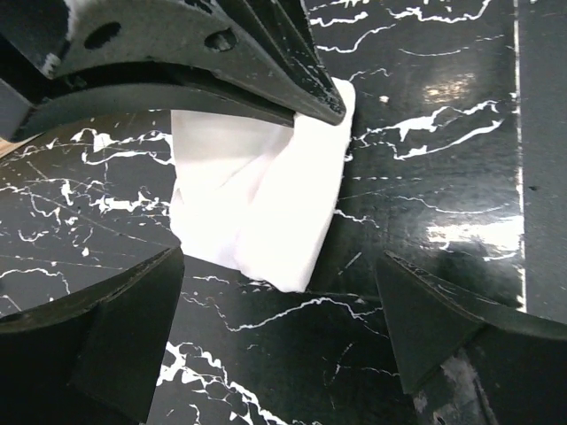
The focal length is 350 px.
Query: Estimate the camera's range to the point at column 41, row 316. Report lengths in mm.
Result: It's roughly 75 mm from the lens.
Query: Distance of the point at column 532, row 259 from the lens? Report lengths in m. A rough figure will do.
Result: About 0.13 m.
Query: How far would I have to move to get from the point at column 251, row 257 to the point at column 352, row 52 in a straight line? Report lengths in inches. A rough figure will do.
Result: Looks like 4 in.
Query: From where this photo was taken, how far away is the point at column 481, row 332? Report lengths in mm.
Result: That's 72 mm.
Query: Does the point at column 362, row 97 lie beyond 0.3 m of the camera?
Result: No.
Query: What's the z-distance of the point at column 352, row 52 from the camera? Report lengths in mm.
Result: I'd say 173 mm.
